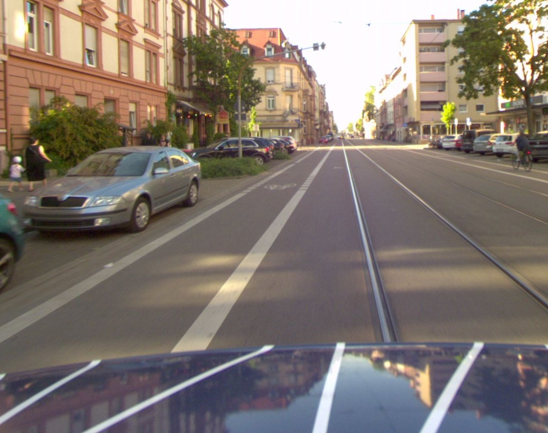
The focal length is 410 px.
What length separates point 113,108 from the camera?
23.9m

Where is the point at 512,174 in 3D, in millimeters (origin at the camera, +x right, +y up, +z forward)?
(9547, 1557, 14926)

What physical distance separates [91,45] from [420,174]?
17178 millimetres

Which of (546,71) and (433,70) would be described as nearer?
(546,71)

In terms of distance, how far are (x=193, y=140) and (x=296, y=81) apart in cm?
3312

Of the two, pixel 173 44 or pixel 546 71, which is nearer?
pixel 546 71

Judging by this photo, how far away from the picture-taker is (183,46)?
103 feet

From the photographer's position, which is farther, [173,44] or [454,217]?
[173,44]

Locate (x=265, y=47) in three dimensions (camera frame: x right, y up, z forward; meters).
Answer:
(-1.11, 24.42, 57.12)

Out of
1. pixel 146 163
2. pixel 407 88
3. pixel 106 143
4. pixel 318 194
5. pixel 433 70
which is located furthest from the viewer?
pixel 407 88

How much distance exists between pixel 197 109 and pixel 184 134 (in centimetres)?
364

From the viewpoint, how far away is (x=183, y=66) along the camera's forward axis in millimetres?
32280

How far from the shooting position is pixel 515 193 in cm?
1001

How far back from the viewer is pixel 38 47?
17757mm

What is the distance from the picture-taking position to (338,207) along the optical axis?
31.1 feet

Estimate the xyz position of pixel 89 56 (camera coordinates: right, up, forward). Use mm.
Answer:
(-9292, 8291, 21709)

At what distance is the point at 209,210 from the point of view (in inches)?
412

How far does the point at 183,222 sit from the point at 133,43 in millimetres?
19775

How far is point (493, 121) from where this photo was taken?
52.9 metres

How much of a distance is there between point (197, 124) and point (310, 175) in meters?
19.9

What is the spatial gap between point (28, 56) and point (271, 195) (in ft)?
39.9

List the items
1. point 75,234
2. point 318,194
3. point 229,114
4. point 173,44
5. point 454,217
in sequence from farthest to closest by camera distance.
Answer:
1. point 229,114
2. point 173,44
3. point 318,194
4. point 454,217
5. point 75,234

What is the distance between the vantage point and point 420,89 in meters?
53.1
